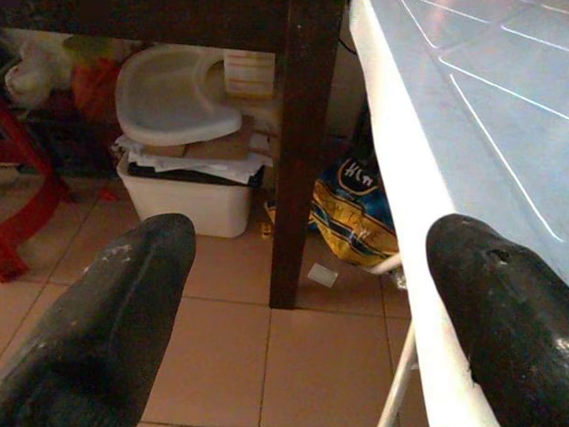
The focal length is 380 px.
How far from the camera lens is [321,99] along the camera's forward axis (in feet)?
1.649

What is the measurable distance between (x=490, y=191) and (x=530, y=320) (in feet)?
0.306

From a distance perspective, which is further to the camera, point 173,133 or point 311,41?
point 173,133

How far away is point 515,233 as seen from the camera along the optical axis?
4.95 inches

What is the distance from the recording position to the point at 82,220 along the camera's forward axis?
1.024 metres

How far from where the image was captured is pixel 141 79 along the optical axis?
1.014 meters

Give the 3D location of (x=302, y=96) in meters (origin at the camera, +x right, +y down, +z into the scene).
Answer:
(0.024, -0.156, 0.502)

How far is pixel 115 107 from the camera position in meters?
1.021

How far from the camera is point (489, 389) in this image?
0.069 m

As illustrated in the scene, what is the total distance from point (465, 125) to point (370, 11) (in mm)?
188

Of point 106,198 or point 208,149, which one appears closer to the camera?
point 208,149

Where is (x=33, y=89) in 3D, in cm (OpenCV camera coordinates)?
(-65.9, -32.5, 99.5)

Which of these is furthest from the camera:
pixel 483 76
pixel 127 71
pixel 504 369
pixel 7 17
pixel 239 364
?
pixel 127 71

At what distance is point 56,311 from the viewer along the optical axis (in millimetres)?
63

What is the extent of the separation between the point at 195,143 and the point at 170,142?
5.8 centimetres

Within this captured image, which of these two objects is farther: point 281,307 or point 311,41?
point 281,307

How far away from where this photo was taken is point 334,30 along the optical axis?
429 mm

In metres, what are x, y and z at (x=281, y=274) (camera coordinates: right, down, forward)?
(-0.005, 0.131, 0.809)

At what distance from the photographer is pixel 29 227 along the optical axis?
87.5 centimetres

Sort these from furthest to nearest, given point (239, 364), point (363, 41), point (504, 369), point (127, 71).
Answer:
point (127, 71) > point (239, 364) > point (363, 41) > point (504, 369)

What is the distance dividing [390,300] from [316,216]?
277mm

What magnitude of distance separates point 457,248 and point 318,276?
0.884 m

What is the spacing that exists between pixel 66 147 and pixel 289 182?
79.5cm
